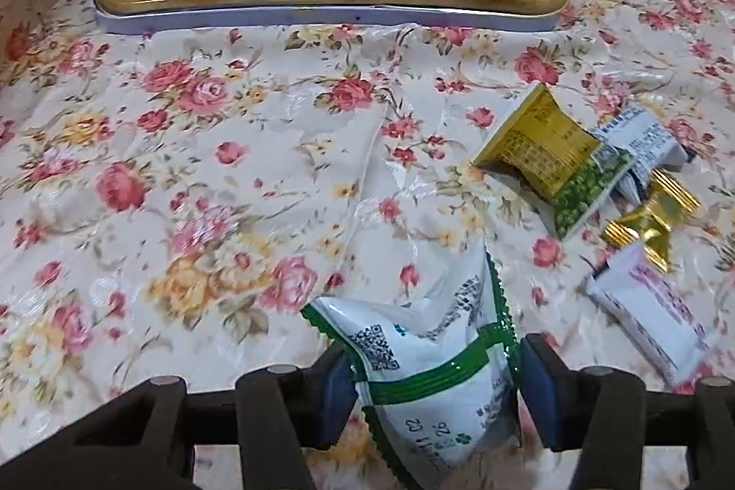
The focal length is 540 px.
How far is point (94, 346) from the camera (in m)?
0.189
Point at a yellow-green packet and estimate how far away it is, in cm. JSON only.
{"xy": [555, 158], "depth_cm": 24.0}
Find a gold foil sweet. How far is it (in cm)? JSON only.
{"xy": [653, 219], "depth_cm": 24.4}
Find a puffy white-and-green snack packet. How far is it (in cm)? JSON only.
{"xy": [433, 364], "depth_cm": 13.0}
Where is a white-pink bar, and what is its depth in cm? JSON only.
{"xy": [653, 320], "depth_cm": 21.9}
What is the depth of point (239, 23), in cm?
28.1
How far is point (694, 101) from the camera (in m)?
0.313
